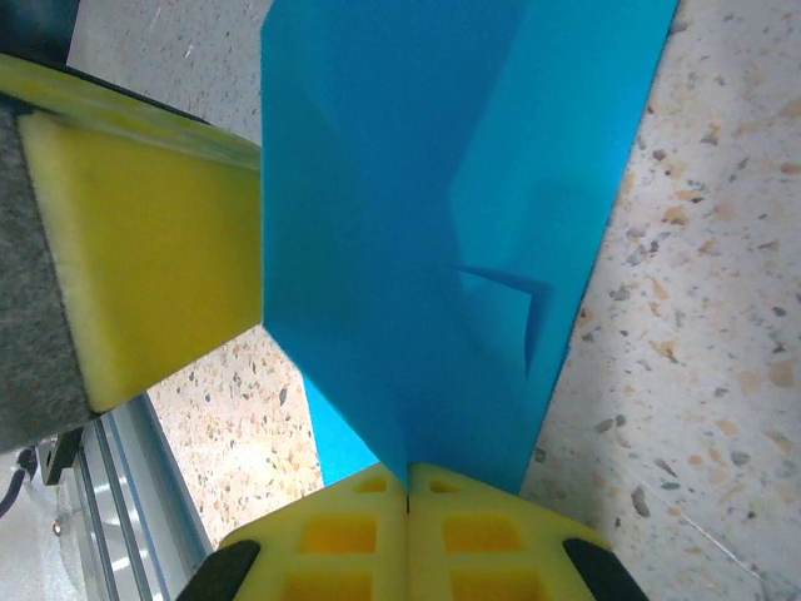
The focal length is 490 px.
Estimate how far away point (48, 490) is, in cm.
30.9
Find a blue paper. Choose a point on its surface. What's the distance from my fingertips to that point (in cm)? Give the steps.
Where the fingertips would meet: pixel (409, 487), depth ≈ 9.3 cm
Blue paper: pixel (446, 144), depth ≈ 9.4 cm
Ahead = object depth - fingertip depth = 9.4 - 9.3 = 0.1 cm
Right of the fingertips ≈ 0.7 cm
Down from the fingertips ≈ -6.5 cm
Straight-line distance = sqrt(ahead^2 + right^2 + down^2) = sqrt(0.1^2 + 0.7^2 + (-6.5)^2) = 6.5 cm
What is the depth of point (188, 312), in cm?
6.2
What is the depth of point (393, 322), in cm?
9.7
